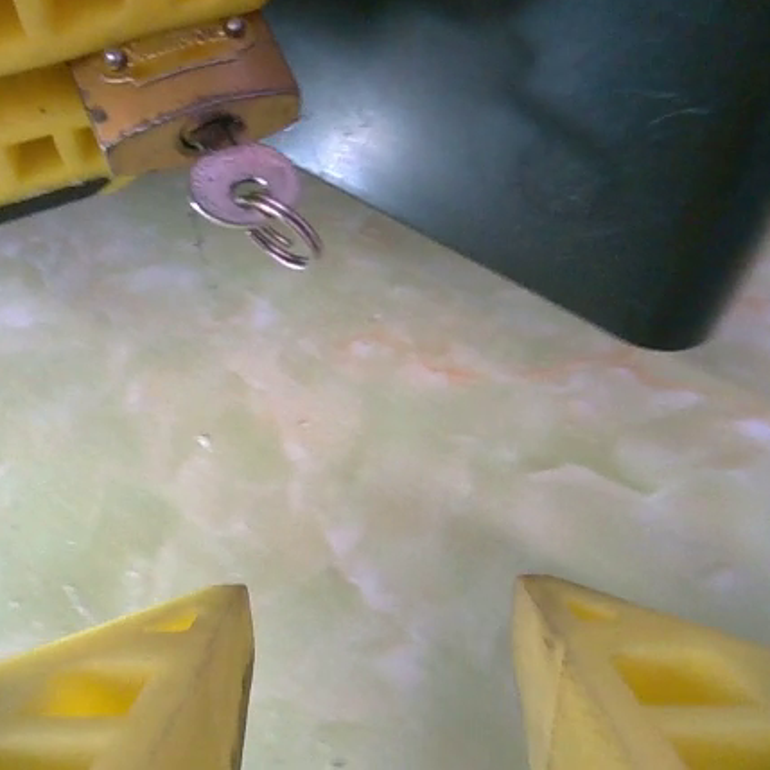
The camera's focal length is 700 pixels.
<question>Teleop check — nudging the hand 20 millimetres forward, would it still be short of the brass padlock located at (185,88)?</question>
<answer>yep</answer>
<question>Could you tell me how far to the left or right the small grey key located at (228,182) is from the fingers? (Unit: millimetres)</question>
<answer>left by 22 millimetres</answer>
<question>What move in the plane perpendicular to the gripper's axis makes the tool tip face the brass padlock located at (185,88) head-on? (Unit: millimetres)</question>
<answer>left by 27 millimetres, up by 63 millimetres</answer>
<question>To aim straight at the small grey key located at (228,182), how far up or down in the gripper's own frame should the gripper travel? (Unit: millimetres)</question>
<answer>up by 51 millimetres</answer>
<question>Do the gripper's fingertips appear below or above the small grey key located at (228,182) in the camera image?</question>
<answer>below</answer>
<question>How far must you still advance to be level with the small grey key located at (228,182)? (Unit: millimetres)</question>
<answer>31 millimetres</answer>
